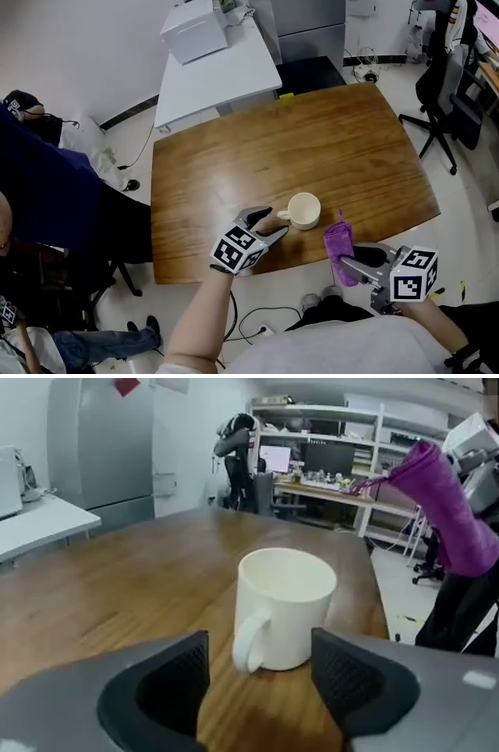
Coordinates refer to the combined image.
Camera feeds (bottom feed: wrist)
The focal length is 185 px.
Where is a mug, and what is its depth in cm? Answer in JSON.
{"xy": [282, 606], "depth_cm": 12.7}
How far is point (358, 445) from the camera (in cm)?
242.1
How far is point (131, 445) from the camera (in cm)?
95.3
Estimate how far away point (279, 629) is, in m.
0.13
